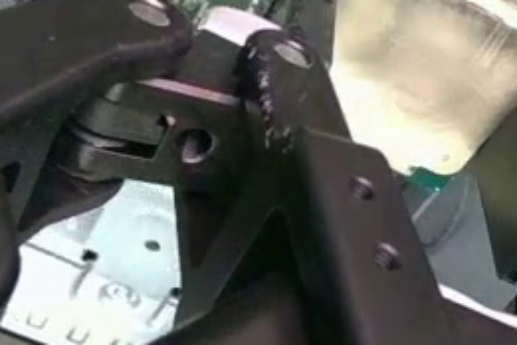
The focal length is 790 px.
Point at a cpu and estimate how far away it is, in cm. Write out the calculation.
Location: (432, 84)
Endpoints: (334, 0), (514, 105)
Span in the image = sqrt((514 - 334)**2 + (105 - 0)**2) = 208 px
Real span ~ 4.0 cm
Distance from the camera = focal length * real span / span in the image = 790 * 4.0 / 208 = 15.2 cm
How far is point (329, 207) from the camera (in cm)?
8.0
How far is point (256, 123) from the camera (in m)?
0.10
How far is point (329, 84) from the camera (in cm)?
10.9
